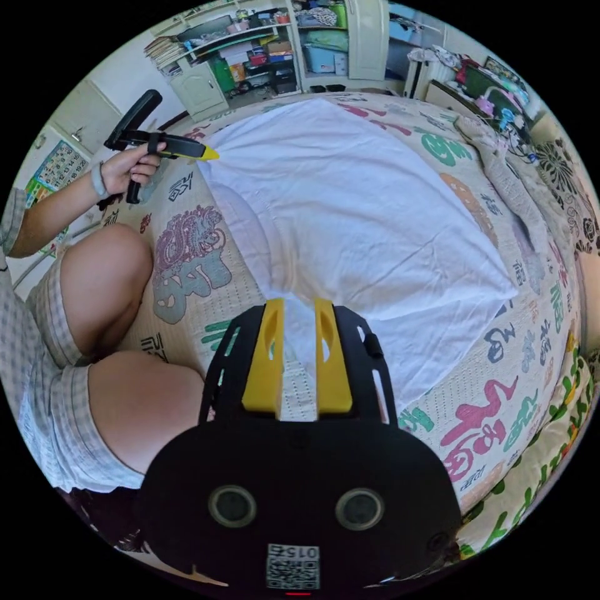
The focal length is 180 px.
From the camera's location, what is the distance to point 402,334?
174mm

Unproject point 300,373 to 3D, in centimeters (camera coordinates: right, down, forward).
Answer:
(-0.1, 7.4, 18.0)

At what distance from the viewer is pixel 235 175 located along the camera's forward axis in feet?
0.742

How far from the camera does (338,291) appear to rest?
0.619ft

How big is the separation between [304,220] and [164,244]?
23.4 centimetres

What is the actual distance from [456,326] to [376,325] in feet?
0.373

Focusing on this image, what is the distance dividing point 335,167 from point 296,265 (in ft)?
0.558

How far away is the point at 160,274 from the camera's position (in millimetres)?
228

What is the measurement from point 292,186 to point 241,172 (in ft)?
0.317

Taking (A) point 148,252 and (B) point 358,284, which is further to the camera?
(A) point 148,252

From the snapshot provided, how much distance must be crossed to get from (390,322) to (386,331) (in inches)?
0.42

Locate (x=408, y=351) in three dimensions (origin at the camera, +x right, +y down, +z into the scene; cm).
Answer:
(12.0, 5.3, 17.0)

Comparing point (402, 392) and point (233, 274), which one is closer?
point (402, 392)

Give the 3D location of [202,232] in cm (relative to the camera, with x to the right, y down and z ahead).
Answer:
(-14.2, -10.3, 21.8)

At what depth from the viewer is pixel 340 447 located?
0.138ft

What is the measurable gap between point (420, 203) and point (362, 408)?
0.902 ft

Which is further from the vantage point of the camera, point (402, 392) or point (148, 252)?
point (148, 252)

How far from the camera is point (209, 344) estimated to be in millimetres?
200

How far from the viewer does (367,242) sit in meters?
0.192

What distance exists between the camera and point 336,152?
21.8cm

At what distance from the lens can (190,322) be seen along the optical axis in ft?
0.681
